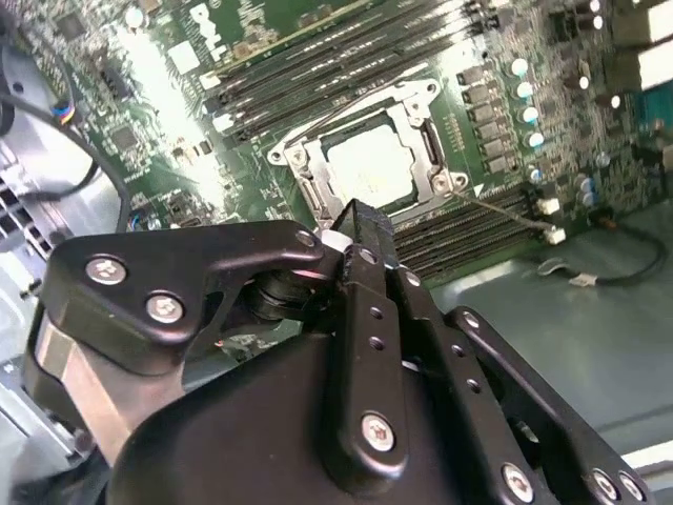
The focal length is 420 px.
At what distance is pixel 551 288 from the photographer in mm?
240

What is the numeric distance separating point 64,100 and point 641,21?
29.5 centimetres

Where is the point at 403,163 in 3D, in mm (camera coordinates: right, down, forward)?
(39, -49, 238)

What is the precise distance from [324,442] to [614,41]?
0.256m

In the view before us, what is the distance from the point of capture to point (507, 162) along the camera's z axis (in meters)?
0.245

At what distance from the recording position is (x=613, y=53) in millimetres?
221

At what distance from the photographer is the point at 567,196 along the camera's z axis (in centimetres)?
25.5

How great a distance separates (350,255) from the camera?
4.87 inches

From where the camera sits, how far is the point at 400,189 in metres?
0.244

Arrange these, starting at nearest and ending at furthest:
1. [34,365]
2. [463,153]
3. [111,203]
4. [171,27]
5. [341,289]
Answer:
1. [34,365]
2. [341,289]
3. [171,27]
4. [463,153]
5. [111,203]

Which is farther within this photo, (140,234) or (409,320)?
(409,320)

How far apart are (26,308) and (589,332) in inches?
10.38

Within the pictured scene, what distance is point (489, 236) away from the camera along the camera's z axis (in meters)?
0.263

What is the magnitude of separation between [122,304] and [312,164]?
0.181 meters

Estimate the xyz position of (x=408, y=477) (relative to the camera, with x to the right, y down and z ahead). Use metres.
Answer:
(0.012, 0.037, 0.067)

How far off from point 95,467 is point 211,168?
0.194 m

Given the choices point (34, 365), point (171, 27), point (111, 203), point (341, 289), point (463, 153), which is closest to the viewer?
point (34, 365)

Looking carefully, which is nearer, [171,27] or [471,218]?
[171,27]

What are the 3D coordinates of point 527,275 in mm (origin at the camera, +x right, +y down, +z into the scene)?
(120, 16, 259)

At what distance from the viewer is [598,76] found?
0.227 m

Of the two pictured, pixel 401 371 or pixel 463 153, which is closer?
pixel 401 371

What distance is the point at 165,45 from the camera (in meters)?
0.218

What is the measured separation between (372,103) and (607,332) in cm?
16.6
